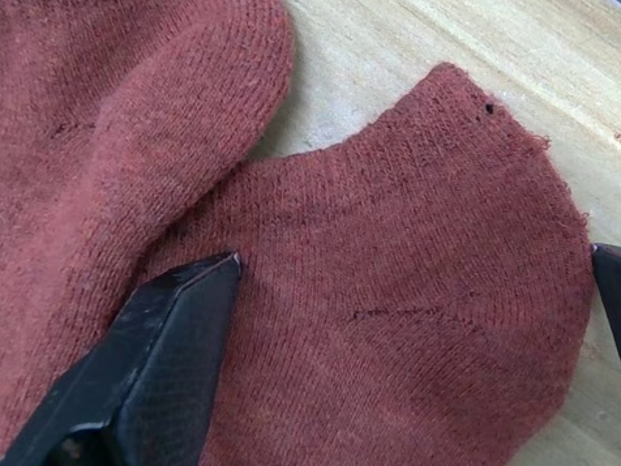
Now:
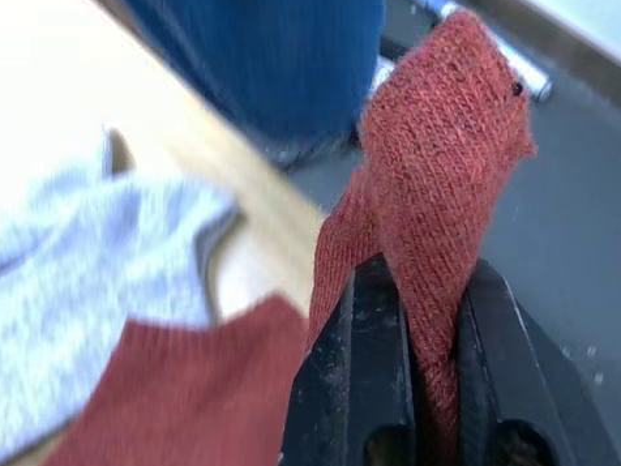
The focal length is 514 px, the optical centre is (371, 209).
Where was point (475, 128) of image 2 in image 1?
moved
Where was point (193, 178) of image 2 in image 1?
out of view
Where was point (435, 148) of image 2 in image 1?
moved
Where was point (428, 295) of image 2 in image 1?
moved
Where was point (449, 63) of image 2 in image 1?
moved
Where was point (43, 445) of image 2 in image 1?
out of view
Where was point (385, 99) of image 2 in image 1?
moved
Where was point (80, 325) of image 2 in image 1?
out of view
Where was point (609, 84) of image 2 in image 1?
out of view
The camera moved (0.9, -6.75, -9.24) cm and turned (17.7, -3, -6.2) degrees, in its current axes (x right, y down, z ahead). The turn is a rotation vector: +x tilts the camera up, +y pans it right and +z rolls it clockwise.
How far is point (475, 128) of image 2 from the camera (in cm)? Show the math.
Same point in image 1: it moved, so can't triangulate
Depth by eye ≈ 6.6 cm
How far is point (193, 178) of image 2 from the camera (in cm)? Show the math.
Same point in image 1: out of view, so can't triangulate
Depth by eye ≈ 23.7 cm
